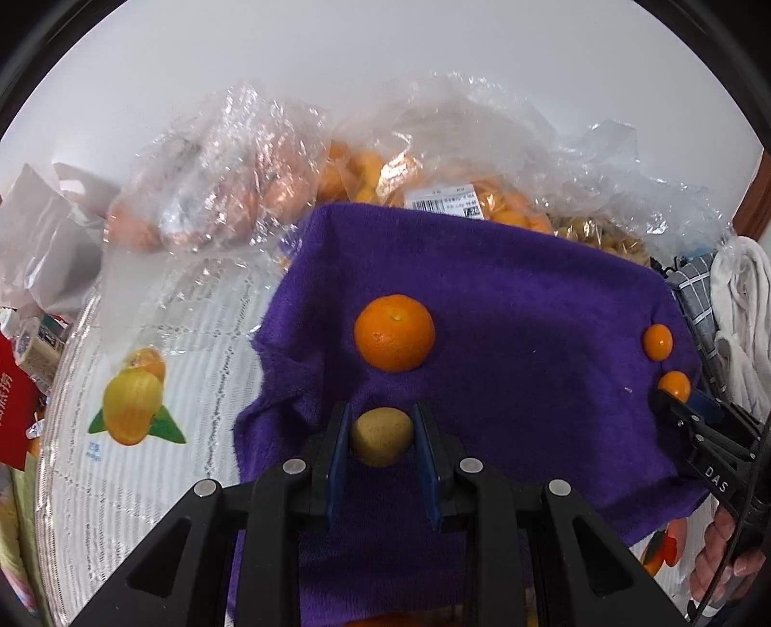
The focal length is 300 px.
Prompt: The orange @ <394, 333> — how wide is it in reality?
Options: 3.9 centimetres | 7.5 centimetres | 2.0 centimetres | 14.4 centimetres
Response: 3.9 centimetres

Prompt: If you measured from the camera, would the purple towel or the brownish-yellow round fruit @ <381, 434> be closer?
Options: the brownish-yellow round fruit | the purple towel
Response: the brownish-yellow round fruit

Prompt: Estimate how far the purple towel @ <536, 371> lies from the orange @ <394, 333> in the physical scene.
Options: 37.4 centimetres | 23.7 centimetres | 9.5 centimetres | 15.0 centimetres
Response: 9.5 centimetres

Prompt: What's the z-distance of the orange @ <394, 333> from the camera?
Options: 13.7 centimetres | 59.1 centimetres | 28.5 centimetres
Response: 13.7 centimetres

